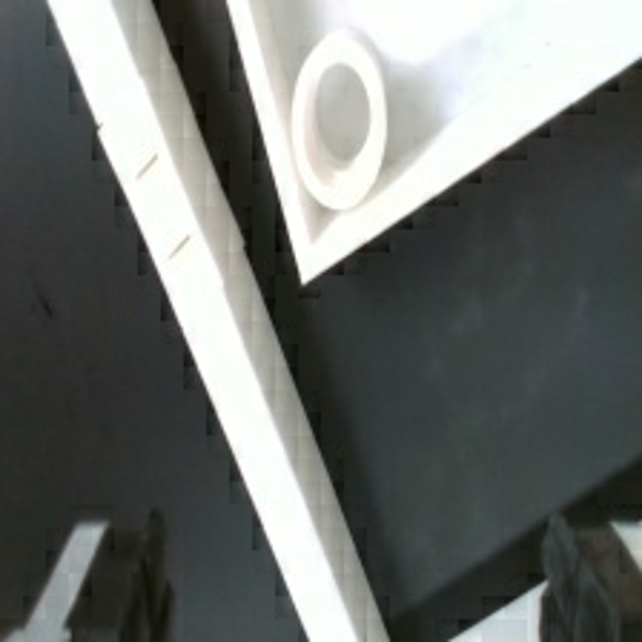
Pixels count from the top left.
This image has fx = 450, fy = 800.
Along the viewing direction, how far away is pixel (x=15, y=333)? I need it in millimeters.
218 millimeters.
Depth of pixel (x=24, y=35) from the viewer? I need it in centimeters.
18.6 centimeters.
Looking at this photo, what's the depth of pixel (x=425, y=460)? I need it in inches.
8.3 inches.
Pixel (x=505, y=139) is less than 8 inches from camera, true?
Yes.
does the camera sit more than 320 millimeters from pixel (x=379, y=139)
No.
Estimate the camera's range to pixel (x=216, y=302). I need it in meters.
0.174 meters.
